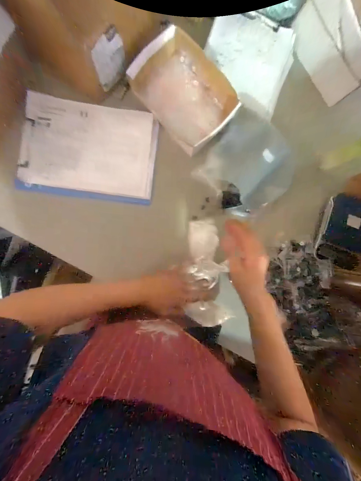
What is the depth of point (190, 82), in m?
0.439
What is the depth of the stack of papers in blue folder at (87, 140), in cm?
46.5
